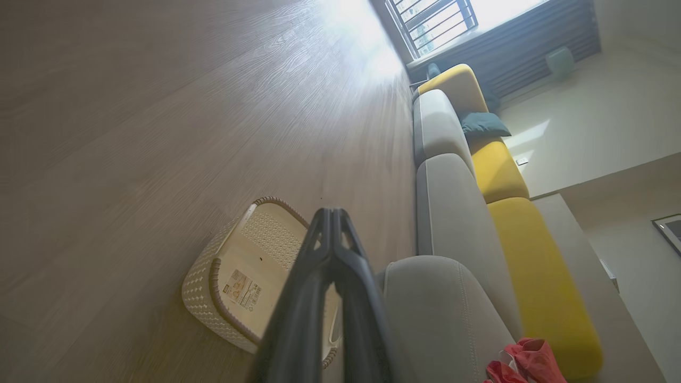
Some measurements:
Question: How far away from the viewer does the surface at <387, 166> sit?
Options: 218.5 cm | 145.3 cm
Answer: 145.3 cm

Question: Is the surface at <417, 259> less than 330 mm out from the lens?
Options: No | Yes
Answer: No

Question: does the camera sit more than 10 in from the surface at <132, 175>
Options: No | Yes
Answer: Yes

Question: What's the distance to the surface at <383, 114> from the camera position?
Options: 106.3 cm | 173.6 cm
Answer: 173.6 cm

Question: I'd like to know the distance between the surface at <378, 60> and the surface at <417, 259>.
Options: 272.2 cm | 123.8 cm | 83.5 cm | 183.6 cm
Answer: 183.6 cm

